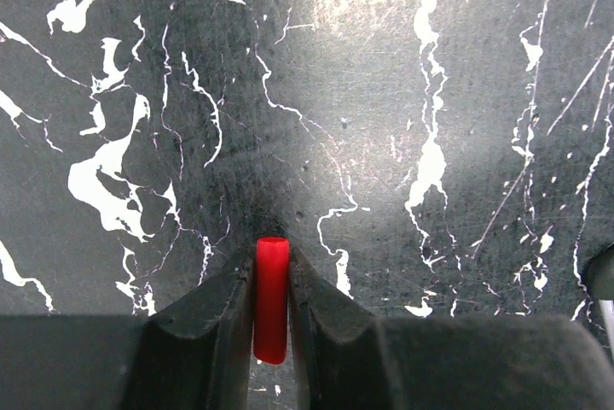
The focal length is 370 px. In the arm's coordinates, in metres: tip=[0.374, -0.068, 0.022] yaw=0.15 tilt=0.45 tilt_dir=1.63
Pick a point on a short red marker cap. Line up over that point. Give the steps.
Short red marker cap: pixel (271, 299)
Where the gripper would land: (269, 252)
Error right in the image ≈ 0.000 m
Error up in the image ≈ 0.001 m
Image right, in the arm's axes = (cos(yaw), sin(yaw)) = (cos(0.15), sin(0.15)) = (0.989, 0.149)
Image up, in the arm's axes = (-sin(yaw), cos(yaw)) = (-0.149, 0.989)
Move = error right × image right + error up × image up = 0.000 × (0.989, 0.149) + 0.001 × (-0.149, 0.989) = (0.000, 0.001) m
New position = tip + move = (0.374, -0.068) + (0.000, 0.001) = (0.374, -0.067) m
Distance to move = √(0.000² + 0.001²) = 0.001 m
Already lined up (within 0.02 m)? 0.001 < 0.02, so yes
